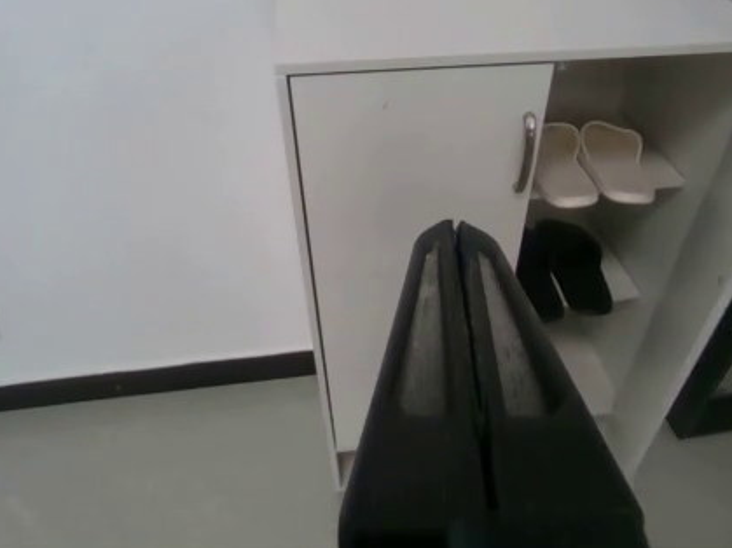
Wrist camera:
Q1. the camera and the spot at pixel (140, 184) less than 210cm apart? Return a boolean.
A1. true

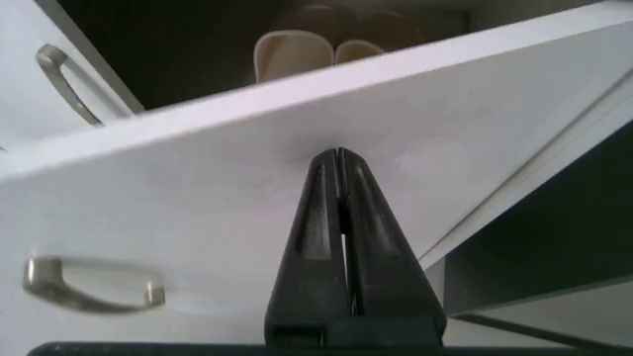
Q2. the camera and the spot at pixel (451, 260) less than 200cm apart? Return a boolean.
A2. true

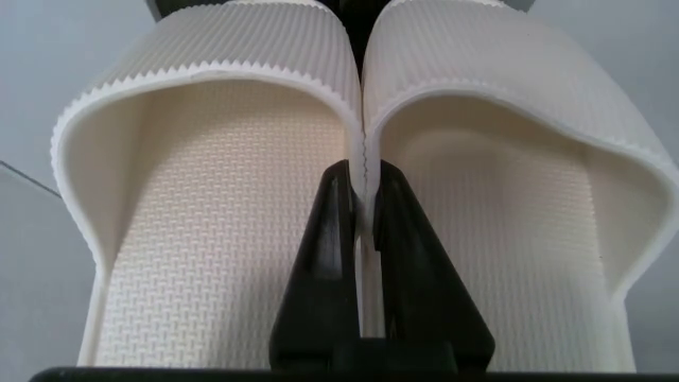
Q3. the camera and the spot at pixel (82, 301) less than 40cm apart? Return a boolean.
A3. false

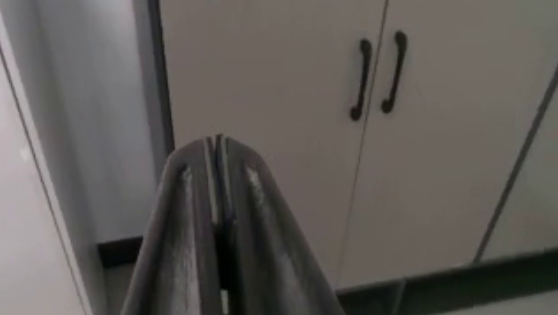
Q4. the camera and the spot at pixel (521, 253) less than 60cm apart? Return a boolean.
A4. false

